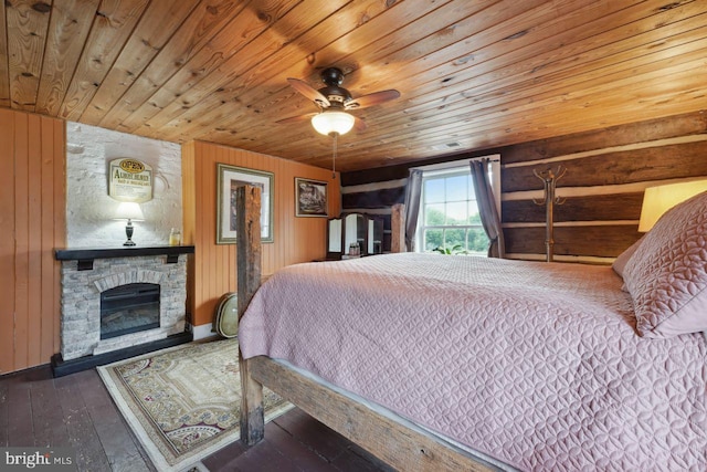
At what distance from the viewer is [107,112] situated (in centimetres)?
262

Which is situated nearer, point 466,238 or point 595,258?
point 595,258

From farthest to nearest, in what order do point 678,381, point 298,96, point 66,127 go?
point 66,127
point 298,96
point 678,381

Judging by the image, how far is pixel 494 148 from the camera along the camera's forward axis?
3607 mm

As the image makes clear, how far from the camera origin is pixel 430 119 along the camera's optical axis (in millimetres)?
2760

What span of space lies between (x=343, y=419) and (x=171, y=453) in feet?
3.85

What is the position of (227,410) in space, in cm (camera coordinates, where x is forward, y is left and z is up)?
(209, 89, -123)

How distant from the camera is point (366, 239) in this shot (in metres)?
4.65

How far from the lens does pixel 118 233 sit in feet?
10.5

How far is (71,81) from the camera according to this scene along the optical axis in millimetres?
2070

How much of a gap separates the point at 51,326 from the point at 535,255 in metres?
5.02

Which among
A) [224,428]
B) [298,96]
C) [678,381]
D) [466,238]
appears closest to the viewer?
[678,381]

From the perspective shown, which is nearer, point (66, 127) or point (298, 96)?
point (298, 96)

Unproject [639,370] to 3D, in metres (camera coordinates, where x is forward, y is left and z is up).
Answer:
(0.70, -0.67, -0.32)

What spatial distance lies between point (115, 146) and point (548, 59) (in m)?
3.96

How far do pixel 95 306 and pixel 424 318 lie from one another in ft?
10.9

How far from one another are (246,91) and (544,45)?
1942 millimetres

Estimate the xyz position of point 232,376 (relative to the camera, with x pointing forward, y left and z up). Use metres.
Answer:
(2.58, 1.05, -1.22)

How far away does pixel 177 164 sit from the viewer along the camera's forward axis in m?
3.61

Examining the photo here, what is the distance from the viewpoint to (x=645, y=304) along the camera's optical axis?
0.73 meters

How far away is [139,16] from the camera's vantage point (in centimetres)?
145

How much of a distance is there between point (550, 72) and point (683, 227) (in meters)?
1.60

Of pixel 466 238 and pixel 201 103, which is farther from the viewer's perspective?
pixel 466 238
